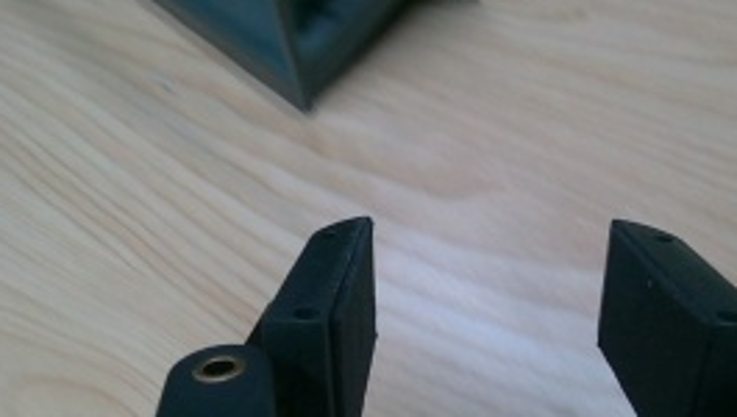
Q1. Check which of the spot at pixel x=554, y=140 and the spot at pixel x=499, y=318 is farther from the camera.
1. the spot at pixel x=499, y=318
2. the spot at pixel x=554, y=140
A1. 2.

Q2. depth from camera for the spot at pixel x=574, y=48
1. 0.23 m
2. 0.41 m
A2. 1.

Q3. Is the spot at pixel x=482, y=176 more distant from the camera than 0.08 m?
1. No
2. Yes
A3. 2.

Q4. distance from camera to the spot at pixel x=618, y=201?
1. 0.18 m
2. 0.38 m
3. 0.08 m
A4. 1.

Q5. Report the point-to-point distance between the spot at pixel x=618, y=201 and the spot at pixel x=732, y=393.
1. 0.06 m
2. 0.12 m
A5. 2.

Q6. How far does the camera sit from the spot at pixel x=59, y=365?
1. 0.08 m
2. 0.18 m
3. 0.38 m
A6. 2.

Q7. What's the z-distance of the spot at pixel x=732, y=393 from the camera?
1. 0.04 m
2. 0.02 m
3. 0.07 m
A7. 3.

